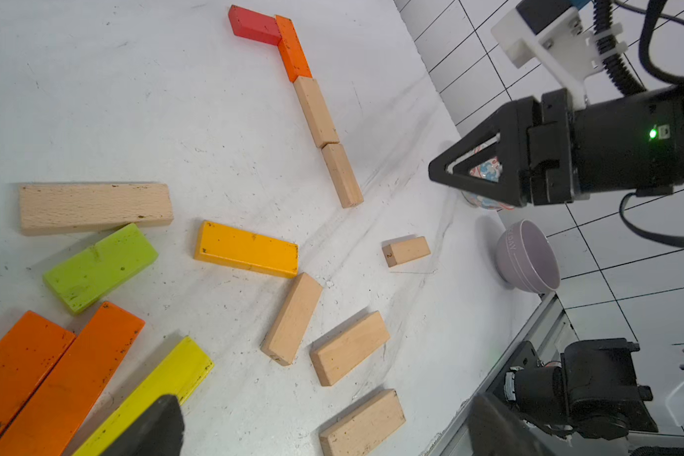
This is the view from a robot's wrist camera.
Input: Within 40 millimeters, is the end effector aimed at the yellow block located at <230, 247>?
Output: nope
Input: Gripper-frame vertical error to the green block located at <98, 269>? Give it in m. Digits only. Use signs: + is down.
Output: 0.037
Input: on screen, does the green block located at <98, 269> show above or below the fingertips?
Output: above
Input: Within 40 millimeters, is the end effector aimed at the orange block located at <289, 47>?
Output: nope
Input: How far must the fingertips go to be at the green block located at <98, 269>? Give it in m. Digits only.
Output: 0.189
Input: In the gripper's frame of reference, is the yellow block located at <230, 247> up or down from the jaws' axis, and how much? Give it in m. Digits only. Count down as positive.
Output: 0.056
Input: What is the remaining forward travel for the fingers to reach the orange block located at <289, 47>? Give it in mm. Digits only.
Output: 407
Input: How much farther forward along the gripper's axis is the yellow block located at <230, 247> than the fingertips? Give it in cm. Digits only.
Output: 17.6
